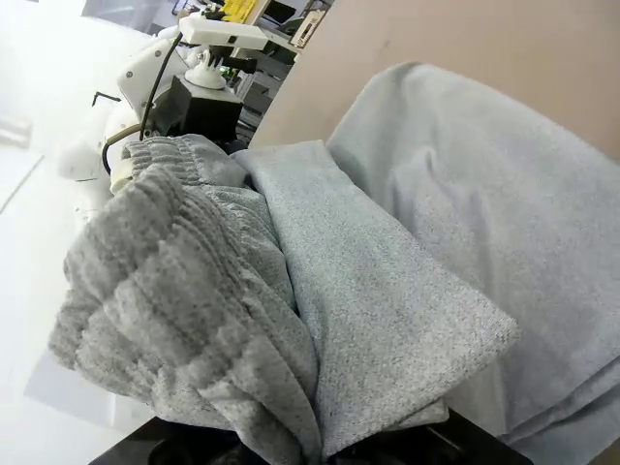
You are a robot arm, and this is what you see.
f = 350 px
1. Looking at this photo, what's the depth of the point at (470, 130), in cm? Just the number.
23.1
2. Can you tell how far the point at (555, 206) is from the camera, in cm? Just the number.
16.1
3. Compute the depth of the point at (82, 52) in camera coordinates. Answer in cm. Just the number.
295.9
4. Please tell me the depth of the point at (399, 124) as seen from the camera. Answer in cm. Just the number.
30.6
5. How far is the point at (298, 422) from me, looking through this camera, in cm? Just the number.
7.8
